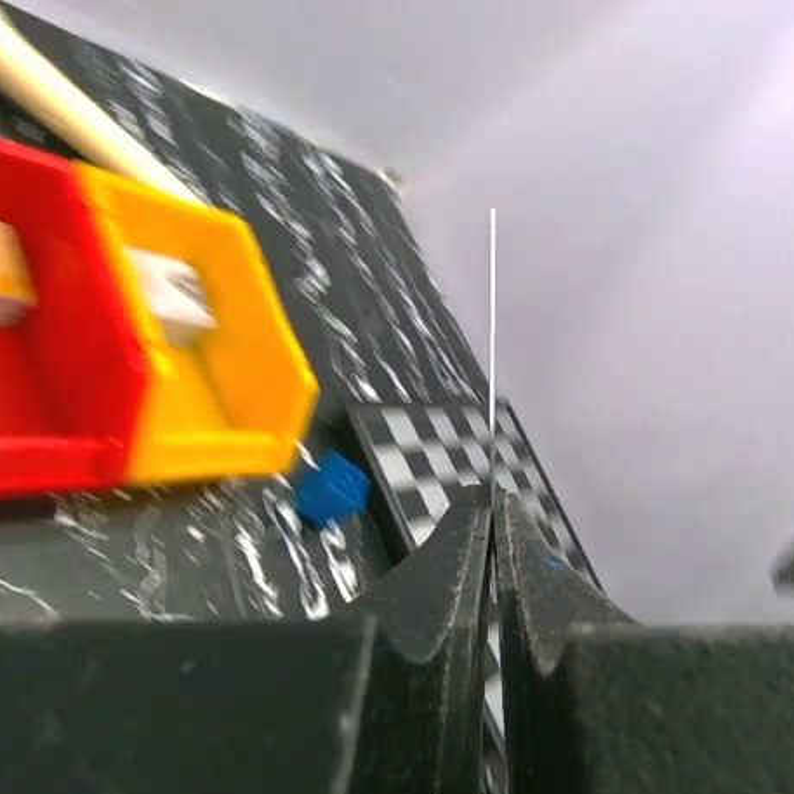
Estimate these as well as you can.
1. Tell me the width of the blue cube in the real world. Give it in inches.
Roughly 2.1 inches
